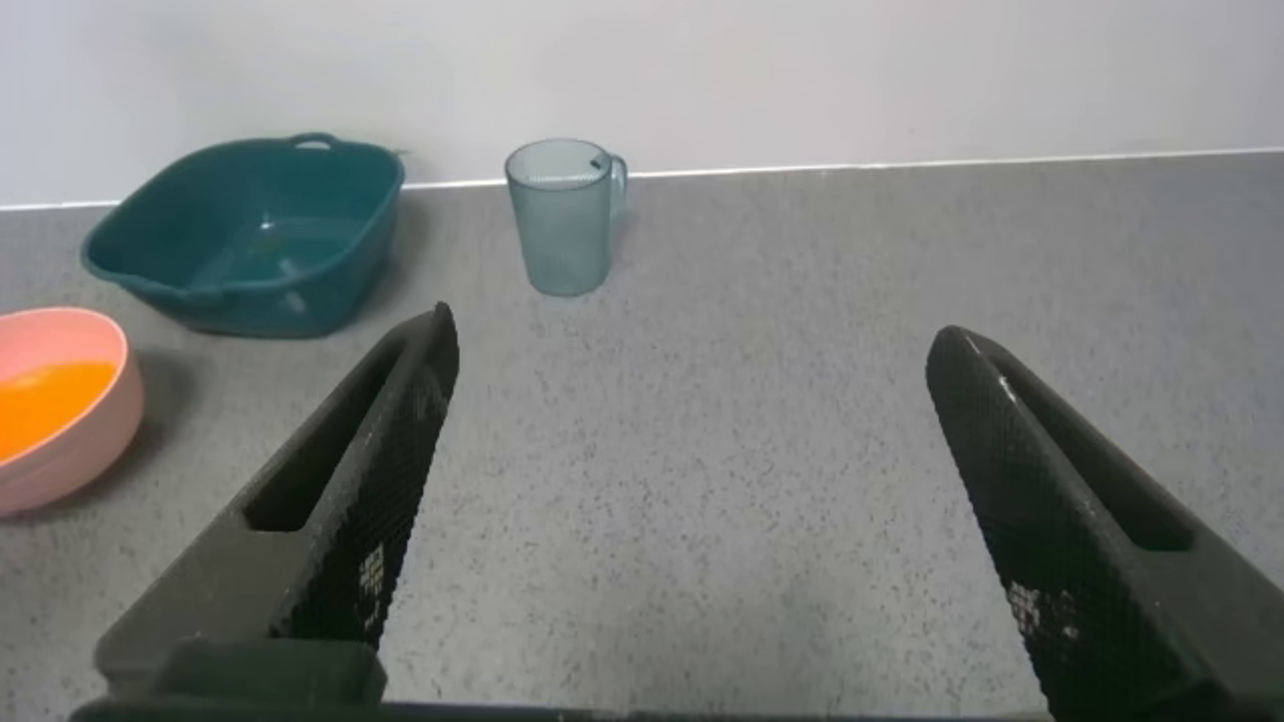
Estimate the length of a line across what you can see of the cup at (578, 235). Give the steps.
Real size ≈ 13.0 cm
Edge pixels: (559, 138), (590, 292)
Apparent size = sqrt((590 - 559)^2 + (292 - 138)^2) = 157 px
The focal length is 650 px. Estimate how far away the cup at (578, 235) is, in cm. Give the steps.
Distance = focal length * real size / apparent size = 650 * 13.0 / 157 = 53.8 cm
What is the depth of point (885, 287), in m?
0.572
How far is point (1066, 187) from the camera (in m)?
0.696
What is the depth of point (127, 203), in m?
0.516
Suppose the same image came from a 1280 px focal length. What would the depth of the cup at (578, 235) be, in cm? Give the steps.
Distance = focal length * real size / apparent size = 1280 * 13.0 / 157 = 106.0 cm
